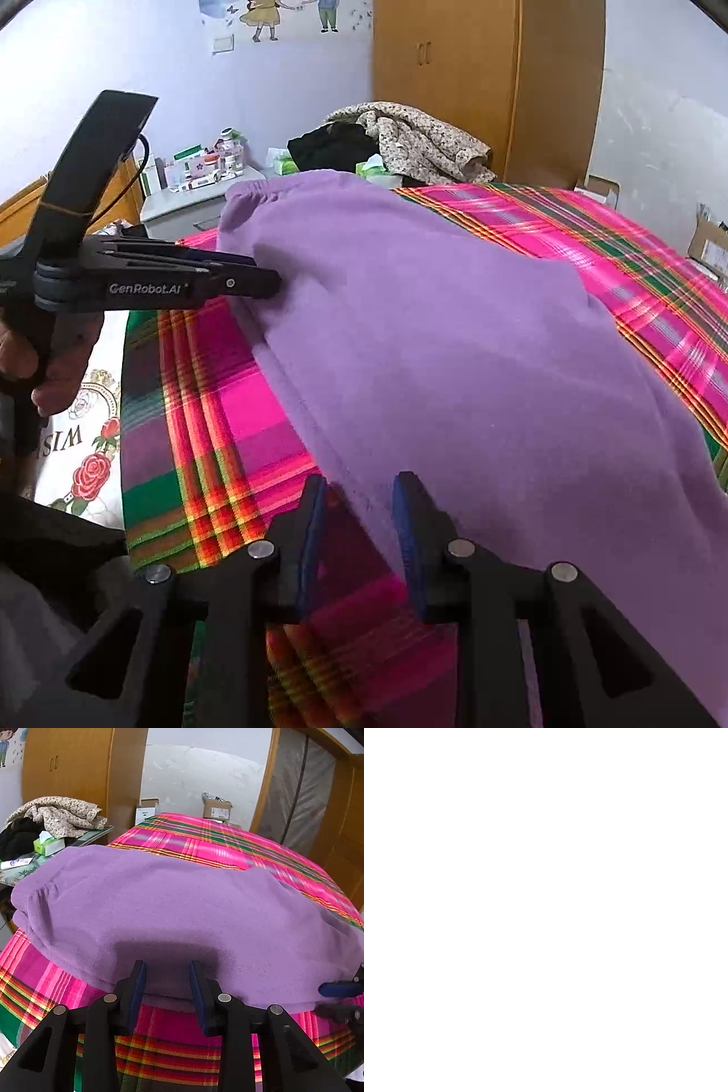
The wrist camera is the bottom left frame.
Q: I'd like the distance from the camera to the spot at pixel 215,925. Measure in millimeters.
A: 160 mm, roughly.
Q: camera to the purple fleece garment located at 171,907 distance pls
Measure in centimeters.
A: Somewhere near 16.3 cm.
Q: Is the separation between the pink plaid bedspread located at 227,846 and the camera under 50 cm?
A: Yes.
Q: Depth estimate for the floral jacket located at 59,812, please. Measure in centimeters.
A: Estimated at 52.6 cm.
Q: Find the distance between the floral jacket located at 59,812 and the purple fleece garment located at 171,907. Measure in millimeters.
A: Around 772 mm.
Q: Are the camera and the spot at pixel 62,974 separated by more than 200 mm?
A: No.
